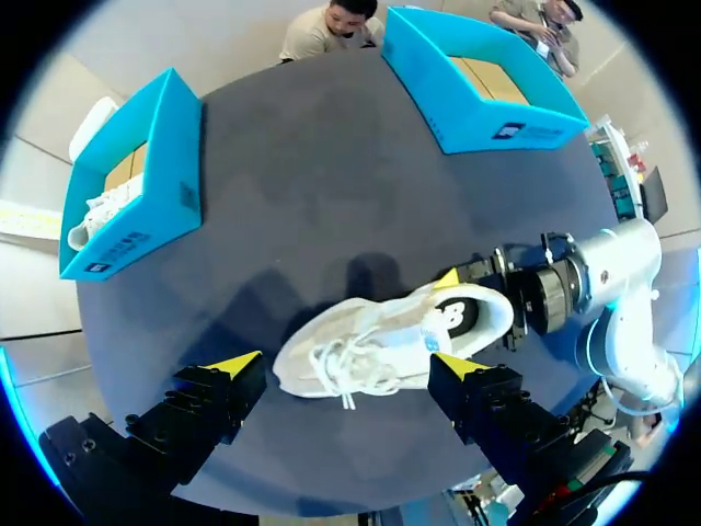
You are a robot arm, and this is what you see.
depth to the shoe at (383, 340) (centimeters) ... 21
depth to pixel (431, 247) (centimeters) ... 32
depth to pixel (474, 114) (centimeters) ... 21
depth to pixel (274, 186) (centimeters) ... 32
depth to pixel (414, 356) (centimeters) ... 21
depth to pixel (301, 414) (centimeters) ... 30
